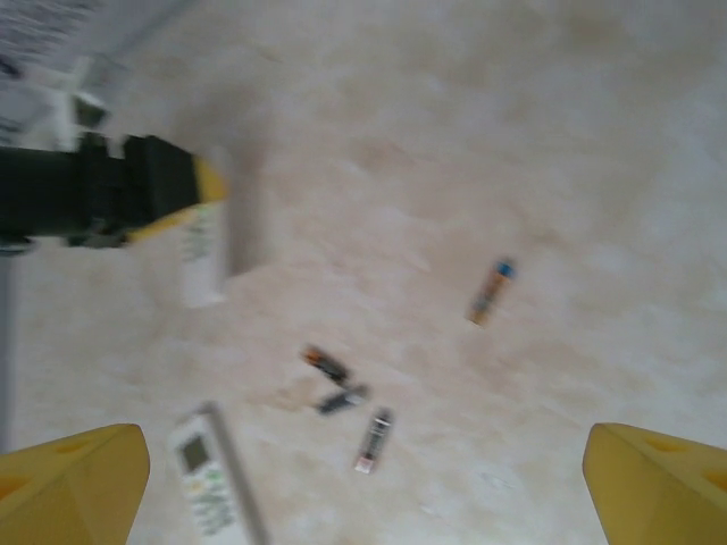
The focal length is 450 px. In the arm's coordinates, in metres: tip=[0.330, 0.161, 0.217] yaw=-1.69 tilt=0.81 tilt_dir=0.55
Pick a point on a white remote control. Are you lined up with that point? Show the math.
White remote control: pixel (225, 517)
Spot straight below the gripper: (551, 380)
Offset right in the picture ≈ -0.256 m
Offset up in the picture ≈ -0.120 m
Picture right, in the arm's axes = (cos(yaw), sin(yaw)) = (cos(-1.69), sin(-1.69)) = (-0.119, -0.993)
Picture up, in the arm's axes = (-sin(yaw), cos(yaw)) = (0.993, -0.119)
Move = offset right × picture right + offset up × picture up = -0.256 × (-0.119, -0.993) + (-0.120) × (0.993, -0.119) = (-0.089, 0.268) m
New position = tip + move = (0.330, 0.161) + (-0.089, 0.268) = (0.241, 0.429) m
Distance to move = √((-0.089)² + 0.268²) = 0.282 m
Lined up (within 0.02 m)? 0.282 ≥ 0.02, so no
